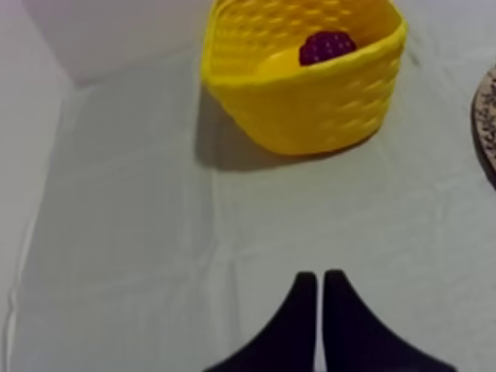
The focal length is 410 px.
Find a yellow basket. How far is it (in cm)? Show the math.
Location: (314, 105)
Opposite edges: (201, 78), (395, 78)
Size in pixels = 395 − 201 = 194 px
Actual size ≈ 17.3 cm
Depth = focal length × actual size / size in pixels = 410 × 17.3 / 194 = 36.6 cm
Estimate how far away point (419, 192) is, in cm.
36.1
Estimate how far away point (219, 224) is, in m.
0.382
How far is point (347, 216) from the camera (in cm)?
36.0
